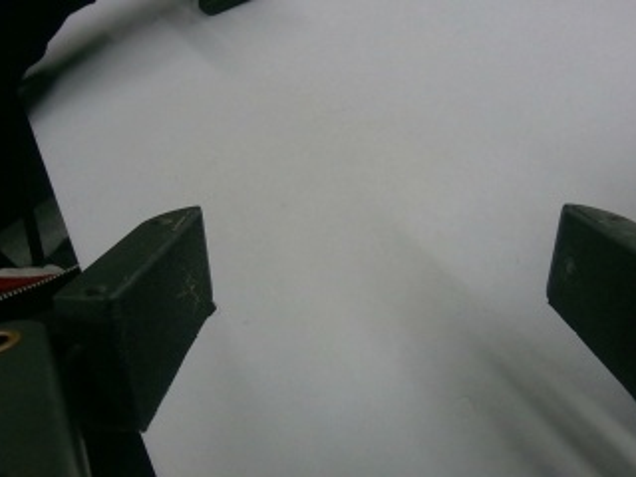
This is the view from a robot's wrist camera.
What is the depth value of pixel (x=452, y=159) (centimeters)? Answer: 19.3
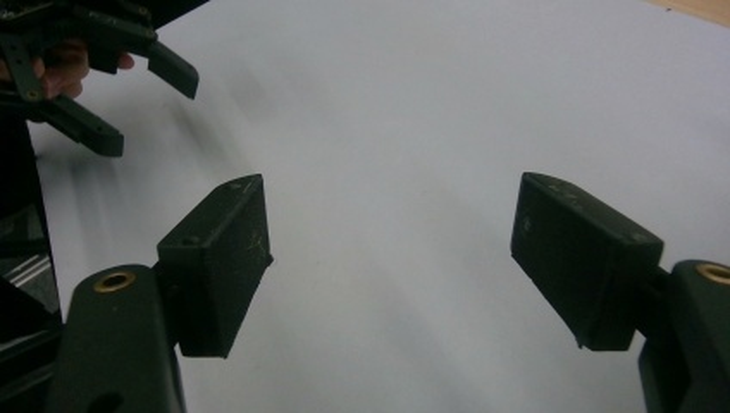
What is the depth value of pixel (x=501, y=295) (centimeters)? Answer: 20.1
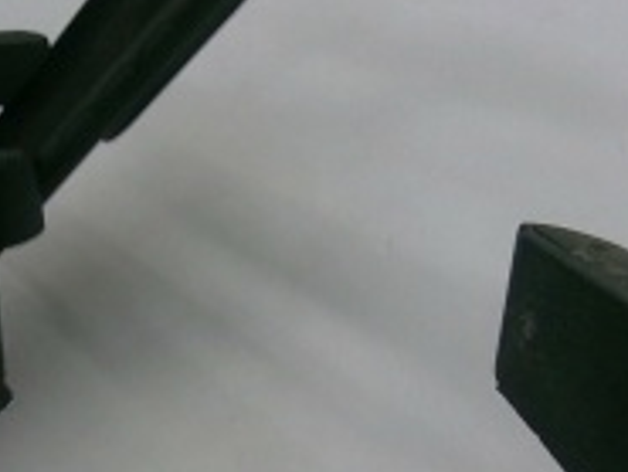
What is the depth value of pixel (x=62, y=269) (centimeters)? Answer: 30.7
